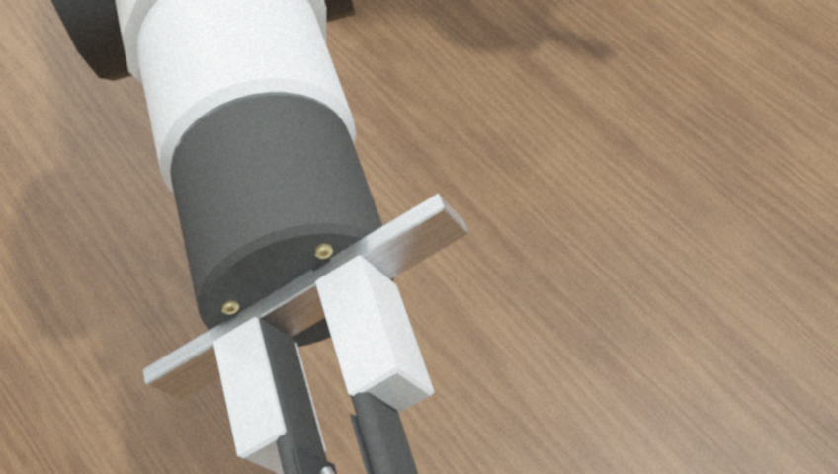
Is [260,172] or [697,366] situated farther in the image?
[697,366]

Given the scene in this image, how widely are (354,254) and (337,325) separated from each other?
0.023 m

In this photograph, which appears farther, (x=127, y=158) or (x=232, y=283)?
(x=127, y=158)

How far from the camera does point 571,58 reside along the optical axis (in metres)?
0.641

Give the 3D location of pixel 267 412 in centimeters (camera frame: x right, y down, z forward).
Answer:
(-4.2, 4.9, 28.7)

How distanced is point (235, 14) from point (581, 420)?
0.925ft

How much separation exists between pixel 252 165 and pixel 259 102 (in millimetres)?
26

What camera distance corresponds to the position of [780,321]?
53.2cm

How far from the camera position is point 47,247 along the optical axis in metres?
0.623

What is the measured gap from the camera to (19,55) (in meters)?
0.711

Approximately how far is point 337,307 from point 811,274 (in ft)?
1.119

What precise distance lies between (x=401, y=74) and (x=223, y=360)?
381mm

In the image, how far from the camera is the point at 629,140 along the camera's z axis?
60.3cm

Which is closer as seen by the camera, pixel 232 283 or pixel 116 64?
pixel 232 283

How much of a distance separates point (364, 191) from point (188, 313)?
0.968 feet

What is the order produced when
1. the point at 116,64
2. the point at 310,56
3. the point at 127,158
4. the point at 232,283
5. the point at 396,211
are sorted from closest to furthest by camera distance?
1. the point at 232,283
2. the point at 310,56
3. the point at 116,64
4. the point at 396,211
5. the point at 127,158

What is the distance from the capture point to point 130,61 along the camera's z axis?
1.247ft

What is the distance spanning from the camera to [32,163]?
0.659 m

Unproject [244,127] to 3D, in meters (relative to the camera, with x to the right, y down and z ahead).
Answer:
(-0.053, -0.033, 0.315)

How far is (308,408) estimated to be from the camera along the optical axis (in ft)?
0.989

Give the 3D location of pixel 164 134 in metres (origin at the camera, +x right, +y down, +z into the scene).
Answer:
(-0.082, -0.033, 0.333)

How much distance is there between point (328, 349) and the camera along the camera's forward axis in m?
0.561

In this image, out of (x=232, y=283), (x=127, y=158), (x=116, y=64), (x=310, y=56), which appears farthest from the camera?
(x=127, y=158)
